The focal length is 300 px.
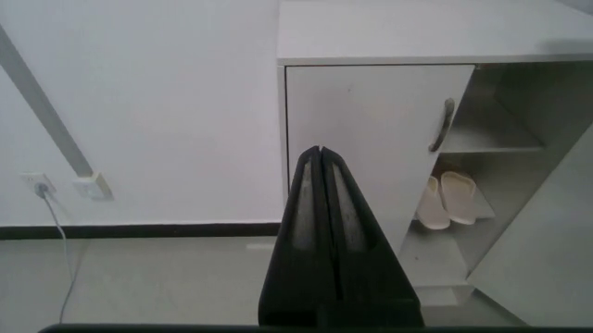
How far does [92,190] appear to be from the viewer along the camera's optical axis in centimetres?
87.9

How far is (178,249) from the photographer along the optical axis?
3.420 feet

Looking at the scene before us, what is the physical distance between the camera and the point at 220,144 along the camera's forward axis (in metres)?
0.807

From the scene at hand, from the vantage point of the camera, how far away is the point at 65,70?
66.5 centimetres

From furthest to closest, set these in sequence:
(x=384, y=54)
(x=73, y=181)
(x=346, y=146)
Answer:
(x=73, y=181) → (x=346, y=146) → (x=384, y=54)

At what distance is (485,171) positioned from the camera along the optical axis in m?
0.753

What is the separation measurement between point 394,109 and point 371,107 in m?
0.034

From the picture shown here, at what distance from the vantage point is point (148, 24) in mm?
603

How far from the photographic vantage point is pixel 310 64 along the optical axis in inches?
14.43

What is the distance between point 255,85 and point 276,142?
0.533ft

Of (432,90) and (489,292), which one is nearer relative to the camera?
(432,90)

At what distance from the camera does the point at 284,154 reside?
458 mm

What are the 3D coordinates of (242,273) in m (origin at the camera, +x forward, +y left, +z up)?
(0.985, 0.169, -0.335)

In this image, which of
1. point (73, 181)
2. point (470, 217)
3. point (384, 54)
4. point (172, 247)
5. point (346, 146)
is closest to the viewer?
point (384, 54)

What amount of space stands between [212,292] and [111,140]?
53.1cm

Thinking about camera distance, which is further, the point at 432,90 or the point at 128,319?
the point at 128,319

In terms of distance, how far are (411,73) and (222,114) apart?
19.04 inches

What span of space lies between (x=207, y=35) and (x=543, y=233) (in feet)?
2.570

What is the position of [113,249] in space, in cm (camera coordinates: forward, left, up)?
(104.4, 62.1, -27.3)

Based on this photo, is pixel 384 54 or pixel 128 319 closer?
pixel 384 54

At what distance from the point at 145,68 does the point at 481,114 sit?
0.735 meters

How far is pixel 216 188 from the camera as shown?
921 millimetres

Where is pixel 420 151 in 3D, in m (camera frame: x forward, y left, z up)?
(0.477, -0.196, 0.029)
